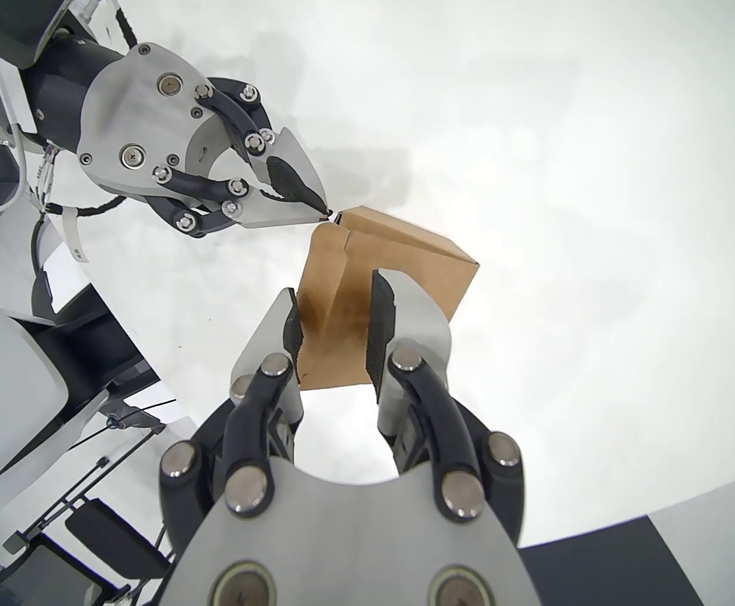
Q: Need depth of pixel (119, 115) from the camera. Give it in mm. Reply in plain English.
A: Pixel (119, 115) lies at roughly 120 mm from the camera.
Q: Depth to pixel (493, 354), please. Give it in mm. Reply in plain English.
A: Along the camera's viewing axis, pixel (493, 354) is 256 mm out.
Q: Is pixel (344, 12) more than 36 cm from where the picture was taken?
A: no
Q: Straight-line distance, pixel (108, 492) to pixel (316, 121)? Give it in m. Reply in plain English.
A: distance from pixel (108, 492) to pixel (316, 121) is roughly 2.382 m
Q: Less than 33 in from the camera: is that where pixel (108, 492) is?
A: no
